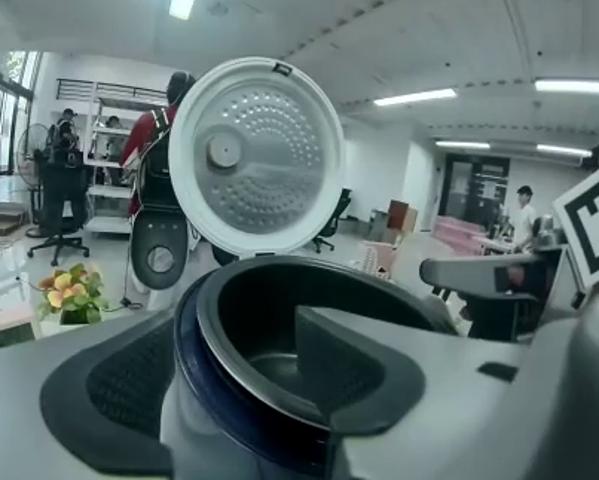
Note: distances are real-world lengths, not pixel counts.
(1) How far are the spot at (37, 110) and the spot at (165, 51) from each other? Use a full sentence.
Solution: From the spot at (37, 110) to the spot at (165, 51) it is 2.764 meters.
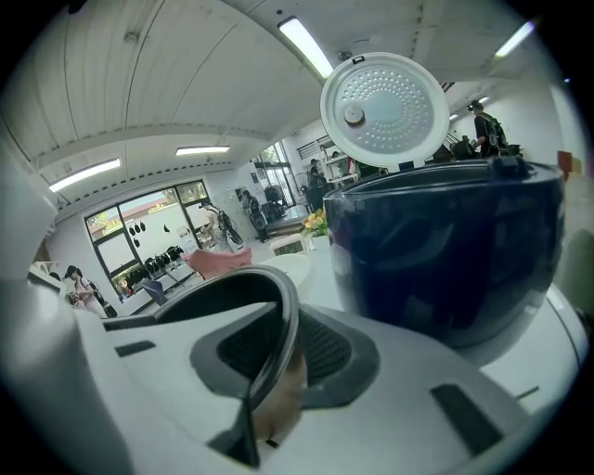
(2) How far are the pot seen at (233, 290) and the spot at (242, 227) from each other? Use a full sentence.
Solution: From the pot seen at (233, 290) to the spot at (242, 227) it is 4.355 meters.
